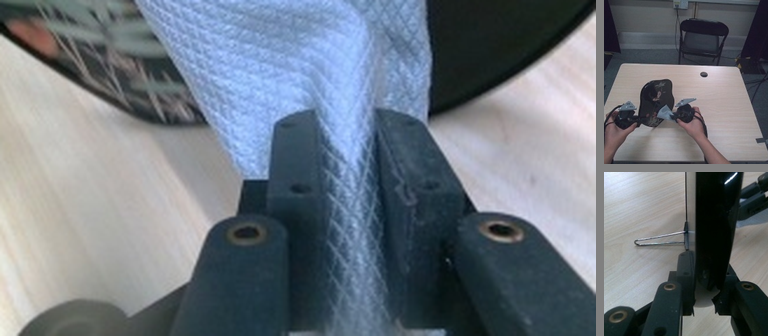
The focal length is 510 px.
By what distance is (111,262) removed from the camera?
0.556 feet

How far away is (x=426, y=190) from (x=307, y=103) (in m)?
0.04

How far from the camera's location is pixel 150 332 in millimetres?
65

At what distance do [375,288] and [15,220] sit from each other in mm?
145

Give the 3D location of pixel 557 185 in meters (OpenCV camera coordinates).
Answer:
(0.080, 0.005, 0.157)

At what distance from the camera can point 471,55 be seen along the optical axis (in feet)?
0.46

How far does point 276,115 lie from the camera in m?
0.11

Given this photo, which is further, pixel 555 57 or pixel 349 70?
pixel 555 57

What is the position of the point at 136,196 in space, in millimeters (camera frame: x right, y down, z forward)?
(-56, 10, 177)

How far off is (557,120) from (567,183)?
2.2 centimetres

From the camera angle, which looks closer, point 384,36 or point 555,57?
point 384,36

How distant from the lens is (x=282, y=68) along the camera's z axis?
109mm

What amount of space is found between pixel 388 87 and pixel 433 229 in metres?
0.05

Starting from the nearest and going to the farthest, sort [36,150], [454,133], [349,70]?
[349,70] < [454,133] < [36,150]

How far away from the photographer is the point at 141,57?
15.0 centimetres

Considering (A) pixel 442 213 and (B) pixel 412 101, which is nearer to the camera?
(A) pixel 442 213

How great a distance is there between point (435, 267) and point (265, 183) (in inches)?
1.22

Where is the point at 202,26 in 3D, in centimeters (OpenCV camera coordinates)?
(-2.0, -3.0, 10.4)

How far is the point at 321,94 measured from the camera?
0.10 m

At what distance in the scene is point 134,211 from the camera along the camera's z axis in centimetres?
17.5

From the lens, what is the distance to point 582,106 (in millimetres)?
166

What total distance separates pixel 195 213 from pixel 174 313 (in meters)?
0.10

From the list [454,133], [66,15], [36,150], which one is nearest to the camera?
[66,15]
